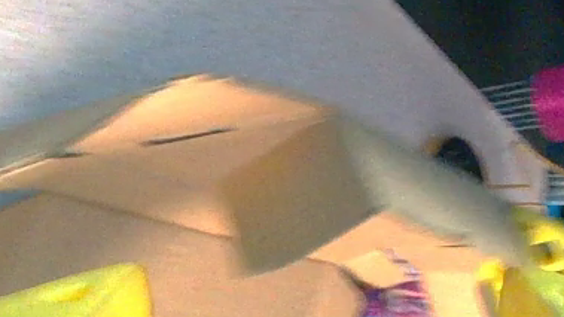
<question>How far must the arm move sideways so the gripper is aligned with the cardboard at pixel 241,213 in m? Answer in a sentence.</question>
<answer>Lining my fingers up with the cardboard at pixel 241,213 takes a sideways move of 0.03 metres left.</answer>
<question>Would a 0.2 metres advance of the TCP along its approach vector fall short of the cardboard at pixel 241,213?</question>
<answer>Nope</answer>
